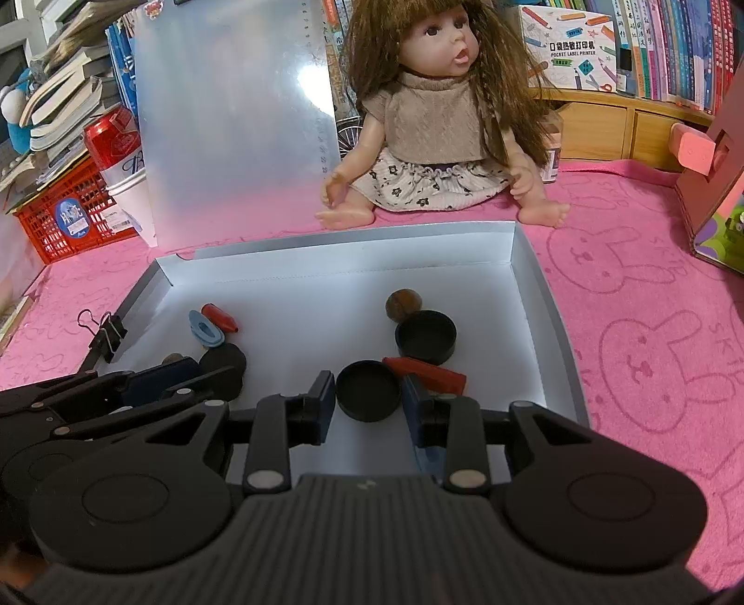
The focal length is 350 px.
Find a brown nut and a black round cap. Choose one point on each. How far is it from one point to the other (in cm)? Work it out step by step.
Brown nut: at (404, 301), depth ≈ 20.5 cm
Black round cap: at (368, 389), depth ≈ 17.0 cm
Gap across the image ≈ 4.9 cm
Depth gap = 20.5 - 17.0 = 3.5 cm
Distance = sqrt(gap across the image^2 + depth gap^2) = sqrt(4.9^2 + 3.5^2) = 6.0 cm
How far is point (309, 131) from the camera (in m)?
0.304
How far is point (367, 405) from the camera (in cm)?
16.5
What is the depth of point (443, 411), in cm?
9.5
